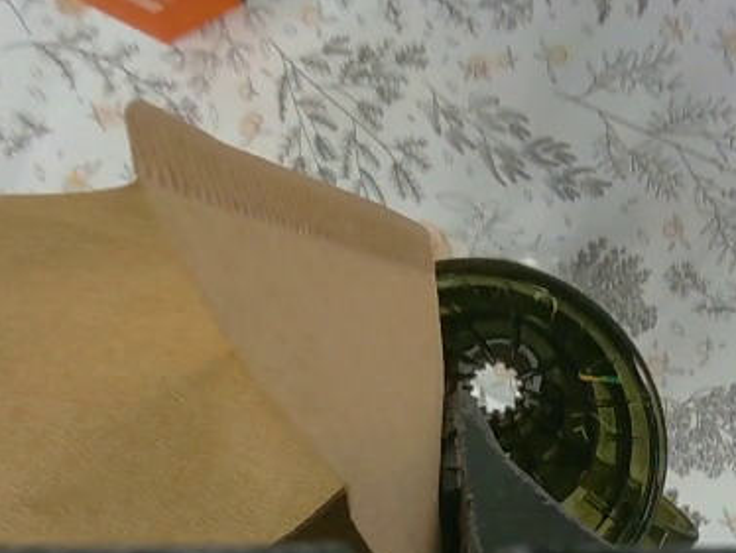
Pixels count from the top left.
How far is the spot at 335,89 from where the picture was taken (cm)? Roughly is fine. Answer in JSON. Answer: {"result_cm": 43}
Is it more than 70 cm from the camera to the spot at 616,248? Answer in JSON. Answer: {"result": false}
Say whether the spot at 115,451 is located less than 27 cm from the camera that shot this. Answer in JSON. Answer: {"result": true}
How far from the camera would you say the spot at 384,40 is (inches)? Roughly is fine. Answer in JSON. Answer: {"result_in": 17}
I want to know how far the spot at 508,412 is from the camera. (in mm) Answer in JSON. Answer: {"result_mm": 280}
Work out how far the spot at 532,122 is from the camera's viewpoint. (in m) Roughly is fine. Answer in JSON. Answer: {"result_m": 0.40}
